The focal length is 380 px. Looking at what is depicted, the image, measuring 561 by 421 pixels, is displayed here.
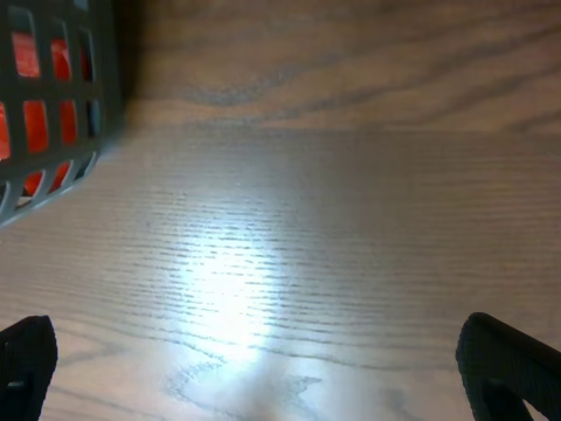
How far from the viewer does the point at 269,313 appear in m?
0.274

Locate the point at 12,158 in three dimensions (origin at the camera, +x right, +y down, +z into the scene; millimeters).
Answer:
(-106, -20, 142)

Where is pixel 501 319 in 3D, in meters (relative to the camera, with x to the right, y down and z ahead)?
(0.140, 0.069, 0.247)

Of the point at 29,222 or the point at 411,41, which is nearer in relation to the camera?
the point at 411,41

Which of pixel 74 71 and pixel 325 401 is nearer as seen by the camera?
pixel 74 71

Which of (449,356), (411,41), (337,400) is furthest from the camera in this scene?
(337,400)

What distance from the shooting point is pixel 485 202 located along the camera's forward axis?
0.228 meters

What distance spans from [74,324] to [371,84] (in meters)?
0.293

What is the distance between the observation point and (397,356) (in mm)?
266

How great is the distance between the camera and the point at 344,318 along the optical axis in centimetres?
26.5

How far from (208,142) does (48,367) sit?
0.576 ft

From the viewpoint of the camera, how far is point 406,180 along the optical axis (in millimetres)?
232

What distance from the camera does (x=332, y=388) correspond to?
11.14 inches

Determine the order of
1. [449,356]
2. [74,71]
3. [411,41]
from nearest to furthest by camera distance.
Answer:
1. [74,71]
2. [411,41]
3. [449,356]

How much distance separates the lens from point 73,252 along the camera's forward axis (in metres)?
0.286

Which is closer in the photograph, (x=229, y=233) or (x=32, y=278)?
(x=229, y=233)

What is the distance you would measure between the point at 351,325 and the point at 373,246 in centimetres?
6.1

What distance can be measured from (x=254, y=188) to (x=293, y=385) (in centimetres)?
15.4

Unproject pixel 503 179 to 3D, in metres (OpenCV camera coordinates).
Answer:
(0.127, -0.018, 0.223)

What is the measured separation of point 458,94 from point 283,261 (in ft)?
0.478

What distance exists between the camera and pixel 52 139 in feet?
0.552

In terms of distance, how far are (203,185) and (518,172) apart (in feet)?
0.619

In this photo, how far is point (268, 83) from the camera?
0.228m
